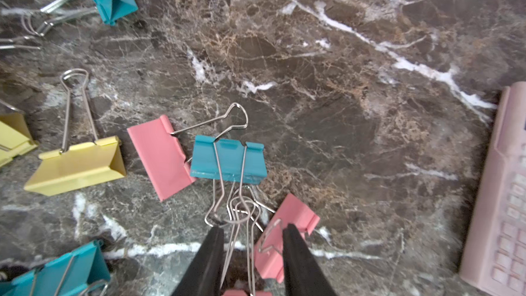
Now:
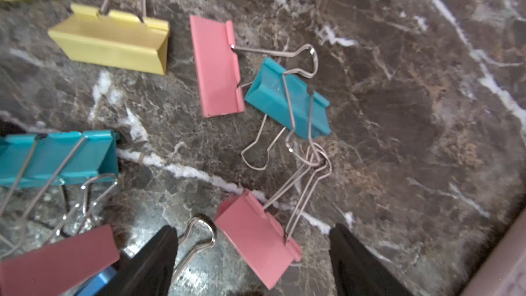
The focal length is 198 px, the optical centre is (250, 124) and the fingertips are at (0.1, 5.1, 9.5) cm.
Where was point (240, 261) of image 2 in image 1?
out of view
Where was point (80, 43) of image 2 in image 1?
[51, 184]
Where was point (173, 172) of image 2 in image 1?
[155, 254]
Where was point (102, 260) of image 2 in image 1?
out of view
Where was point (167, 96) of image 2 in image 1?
[133, 192]
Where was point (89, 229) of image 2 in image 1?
out of view
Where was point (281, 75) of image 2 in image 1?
[212, 144]
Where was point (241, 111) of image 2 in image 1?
[194, 181]
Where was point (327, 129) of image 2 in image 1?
[265, 172]
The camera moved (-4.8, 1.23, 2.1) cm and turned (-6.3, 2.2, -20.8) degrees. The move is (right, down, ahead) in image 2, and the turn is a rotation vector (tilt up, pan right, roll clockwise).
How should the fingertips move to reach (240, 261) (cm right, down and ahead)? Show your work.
In image 1: out of view, so can't triangulate
Depth ≈ 12.9 cm
Right of the camera ≈ -0.6 cm
Down from the camera ≈ 8.3 cm
Offset = (right, down, depth) - fingertips = (-0.6, 8.3, 12.9) - (0.1, 5.1, 9.5) = (-0.7, 3.2, 3.4) cm
Between the fingers? no
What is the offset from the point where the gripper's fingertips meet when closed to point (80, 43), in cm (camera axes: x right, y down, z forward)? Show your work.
In image 1: (51, 184)
Lens distortion: small
Without the rotation = (51, 184) rotated by (6.3, -2.2, 20.8) degrees = (32, 86)
Parallax in x = 32 - 80 = -48 px
Pixels from centre = 32 - 250 = -218 px
Depth = (focal length × move right - pixels from centre × move ahead) / parallax = (198 × (-4.8) - (-218) × 2.1) / (-48) = (-950.4 - (-457.8)) / (-48) = -492.6 / (-48) = 10.3 cm
Right of the camera ≈ -8.9 cm
Down from the camera ≈ -3.9 cm
Offset = (right, down, depth) - fingertips = (-8.9, -3.9, 10.3) - (0.1, 5.1, 9.5) = (-9.0, -9.0, 0.8) cm
Between the fingers? no
